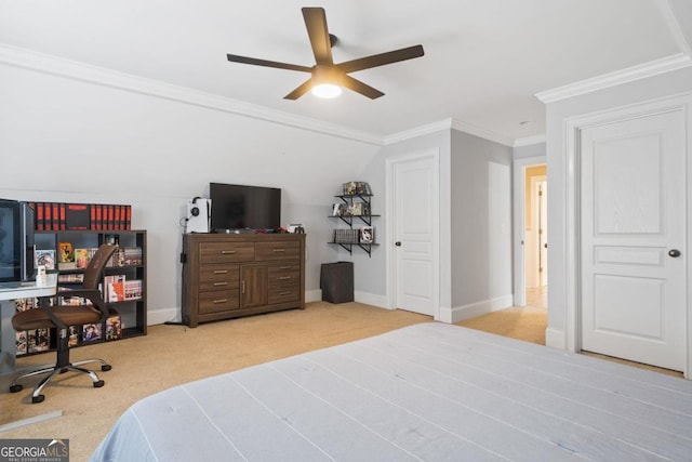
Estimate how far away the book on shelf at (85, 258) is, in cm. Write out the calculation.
Opposite edges: (74, 250), (97, 250)
True size ≈ 22.4 cm
Size in the image = 97 − 74 = 23 px
Focal length ≈ 370 px
Depth = focal length × true size / size in the image = 370 × 22.4 / 23 = 360.3 cm
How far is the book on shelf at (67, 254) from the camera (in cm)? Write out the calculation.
Opposite edges: (65, 242), (67, 269)
True size ≈ 25.8 cm
Size in the image = √((67 − 65)² + (269 − 242)²) = 27 px
Depth = focal length × true size / size in the image = 370 × 25.8 / 27 = 353.6 cm
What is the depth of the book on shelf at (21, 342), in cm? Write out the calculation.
Opposite edges: (21, 331), (22, 355)
True size ≈ 20.4 cm
Size in the image = √((22 − 21)² + (355 − 331)²) = 24 px
Depth = focal length × true size / size in the image = 370 × 20.4 / 24 = 314.5 cm
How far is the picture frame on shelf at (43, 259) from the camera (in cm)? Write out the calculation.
Opposite edges: (34, 259), (55, 259)
True size ≈ 19.1 cm
Size in the image = 55 − 34 = 21 px
Depth = focal length × true size / size in the image = 370 × 19.1 / 21 = 336.5 cm
